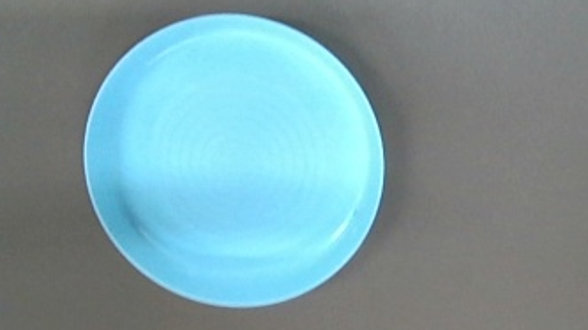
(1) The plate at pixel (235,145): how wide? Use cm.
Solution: 18.3
